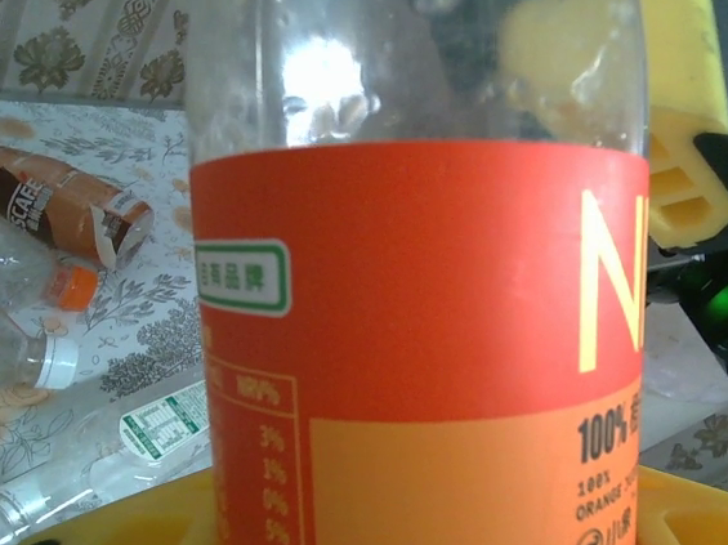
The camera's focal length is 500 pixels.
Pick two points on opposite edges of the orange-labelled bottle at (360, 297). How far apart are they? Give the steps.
Actual size: about 5.1 cm
Opposite edges: (200, 297), (643, 297)
Size in the image = 643 - 200 = 443 px
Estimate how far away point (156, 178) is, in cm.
51.5
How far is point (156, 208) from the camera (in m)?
0.485
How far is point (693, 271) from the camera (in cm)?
22.3
